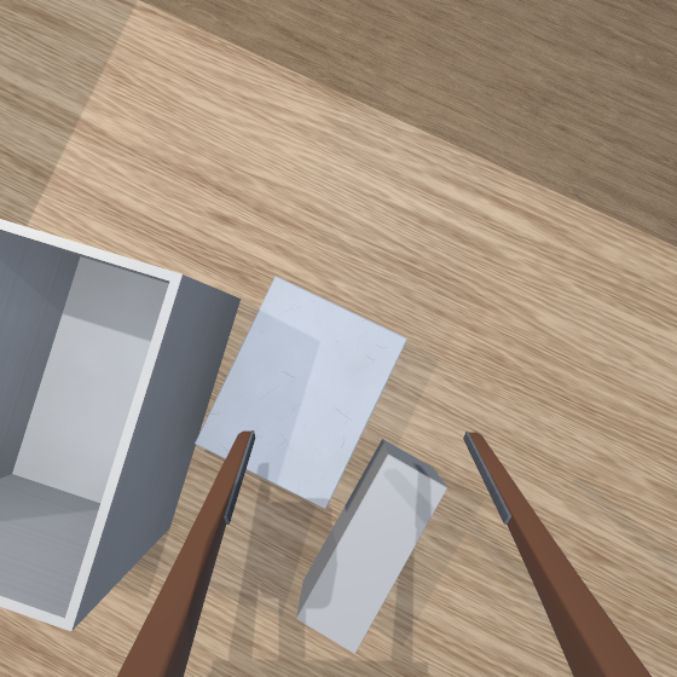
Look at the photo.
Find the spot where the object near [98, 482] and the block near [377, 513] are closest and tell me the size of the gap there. approx. 88 millimetres
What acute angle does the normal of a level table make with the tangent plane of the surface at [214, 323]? approx. 0°
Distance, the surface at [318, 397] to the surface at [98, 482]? approx. 148 millimetres
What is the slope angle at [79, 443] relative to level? approx. 0°
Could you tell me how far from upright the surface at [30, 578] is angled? approx. 0°
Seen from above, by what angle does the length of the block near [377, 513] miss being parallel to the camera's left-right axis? approx. 61°
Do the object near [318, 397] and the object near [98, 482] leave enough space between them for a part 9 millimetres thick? no
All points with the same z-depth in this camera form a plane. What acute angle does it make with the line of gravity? approx. 88°
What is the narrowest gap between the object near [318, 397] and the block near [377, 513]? approx. 13 millimetres
